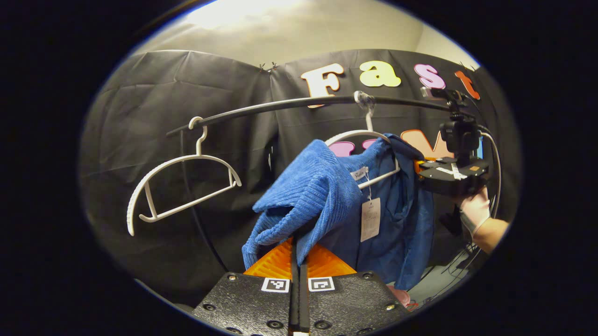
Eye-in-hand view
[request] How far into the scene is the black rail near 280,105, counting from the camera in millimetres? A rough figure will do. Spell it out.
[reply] two hundred twenty-four millimetres
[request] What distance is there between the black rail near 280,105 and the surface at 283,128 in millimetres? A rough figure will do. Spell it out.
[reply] seven hundred eight millimetres
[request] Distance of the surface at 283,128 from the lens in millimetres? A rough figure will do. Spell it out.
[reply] nine hundred five millimetres
